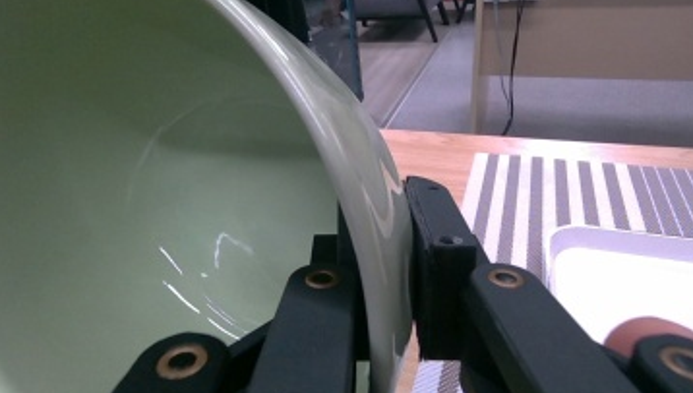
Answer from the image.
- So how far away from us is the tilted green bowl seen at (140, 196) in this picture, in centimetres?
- About 12.4 centimetres
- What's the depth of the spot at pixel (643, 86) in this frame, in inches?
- About 78.7 inches
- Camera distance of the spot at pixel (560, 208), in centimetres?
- About 37.5 centimetres
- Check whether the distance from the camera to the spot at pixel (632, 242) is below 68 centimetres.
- Yes
